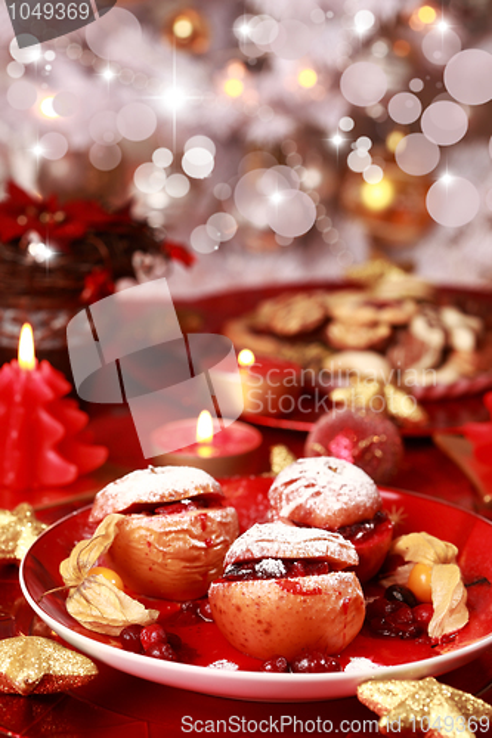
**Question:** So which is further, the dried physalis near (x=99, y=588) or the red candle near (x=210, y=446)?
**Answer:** The red candle

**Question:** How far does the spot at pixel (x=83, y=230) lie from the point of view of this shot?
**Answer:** Around 81.3 cm

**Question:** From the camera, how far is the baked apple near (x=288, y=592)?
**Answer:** Around 48.5 cm

